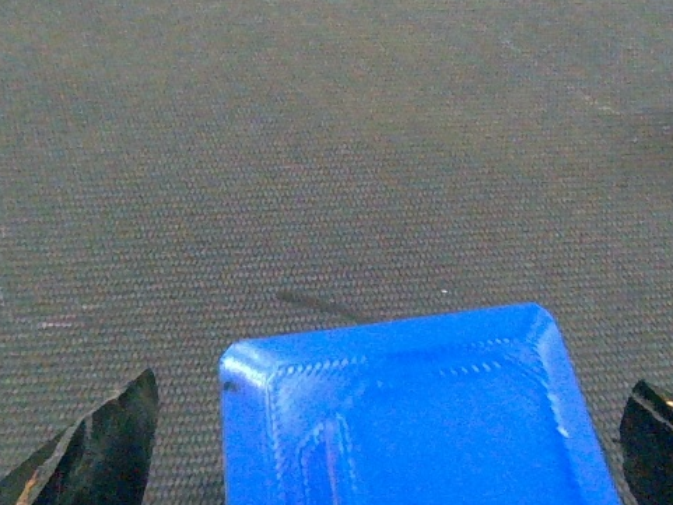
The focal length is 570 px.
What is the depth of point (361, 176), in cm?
18.0
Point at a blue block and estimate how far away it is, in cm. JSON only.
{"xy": [414, 460], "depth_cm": 7.0}
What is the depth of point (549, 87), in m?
0.205
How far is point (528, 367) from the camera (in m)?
0.079
